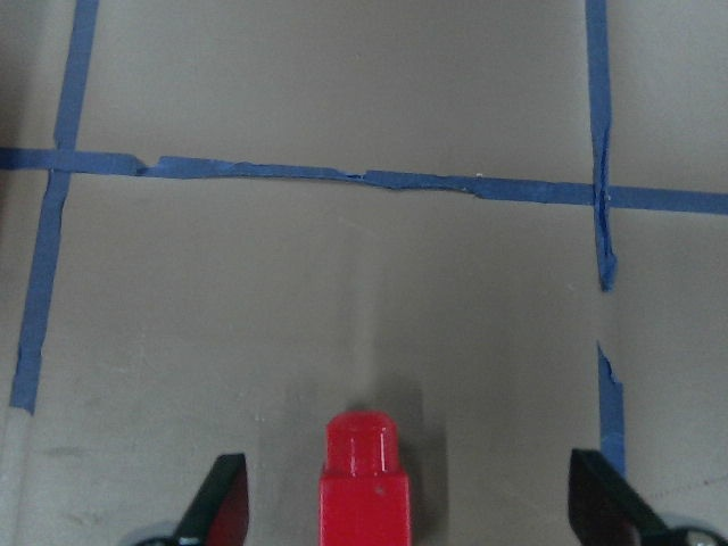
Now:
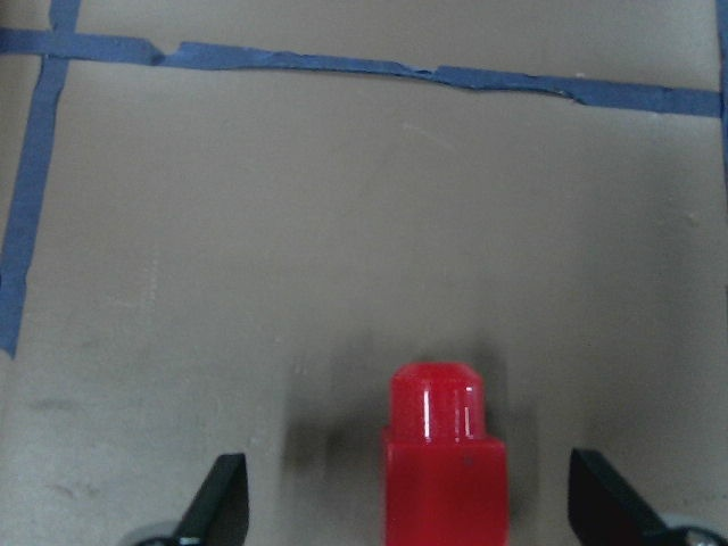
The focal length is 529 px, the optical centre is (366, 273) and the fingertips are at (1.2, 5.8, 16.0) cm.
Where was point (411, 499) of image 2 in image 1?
[340, 520]
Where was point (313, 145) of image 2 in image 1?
[267, 237]
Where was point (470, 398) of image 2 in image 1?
[386, 441]
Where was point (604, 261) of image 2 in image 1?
[499, 323]
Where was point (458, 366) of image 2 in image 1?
[378, 416]
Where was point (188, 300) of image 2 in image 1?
[169, 365]
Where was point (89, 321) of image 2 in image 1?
[91, 384]
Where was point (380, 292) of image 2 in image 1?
[321, 354]
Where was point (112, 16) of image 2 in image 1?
[104, 136]
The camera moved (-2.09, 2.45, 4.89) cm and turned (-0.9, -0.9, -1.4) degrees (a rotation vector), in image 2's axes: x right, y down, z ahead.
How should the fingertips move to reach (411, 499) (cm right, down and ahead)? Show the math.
Match in image 1: (340, 520)
Lens distortion: small
With the camera's turn undone = (340, 520) rotated by (0.9, 0.9, 1.4) degrees = (343, 509)
Parallax in x = 343 - 411 = -68 px
Pixels from centre = 343 - 366 = -23 px
Depth = (focal length · move right - pixels from centre · move ahead) / parallax = (529 · (-2.09) - (-23) · 4.89) / (-68) = (-1105.61 - (-112.47)) / (-68) = -993.14 / (-68) = 14.6 cm
Right of the camera = (x - centre x) · depth / focal length = (411 - 366) · 14.6 / 529 = 1.2 cm
Down from the camera = (y - centre y) · depth / focal length = (499 - 273) · 14.6 / 529 = 6.2 cm
From the fingertips = (right, down, depth) - fingertips = (1.2, 6.2, 14.6) - (1.2, 5.8, 16.0) = (0.0, 0.4, -1.4) cm
Would the fingertips close on that exact spot? yes
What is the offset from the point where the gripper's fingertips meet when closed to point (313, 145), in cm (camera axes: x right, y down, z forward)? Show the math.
Match in image 1: (267, 237)
Lens distortion: small
With the camera's turn undone = (267, 237) rotated by (0.9, 0.9, 1.4) degrees = (276, 226)
Parallax in y = 226 - 145 = 81 px
Pixels from centre = 226 - 273 = -47 px
Depth = (focal length · move down - pixels from centre · move ahead) / parallax = (529 · 2.45 - (-47) · 4.89) / 81 = (1296.05 - (-229.83)) / 81 = 1525.88 / 81 = 18.8 cm
Right of the camera = (x - centre x) · depth / focal length = (313 - 366) · 18.8 / 529 = -1.9 cm
Down from the camera = (y - centre y) · depth / focal length = (145 - 273) · 18.8 / 529 = -4.5 cm
From the fingertips = (right, down, depth) - fingertips = (-1.9, -4.5, 18.8) - (1.2, 5.8, 16.0) = (-3.1, -10.3, 2.8) cm
Would the fingertips close on that exact spot? no
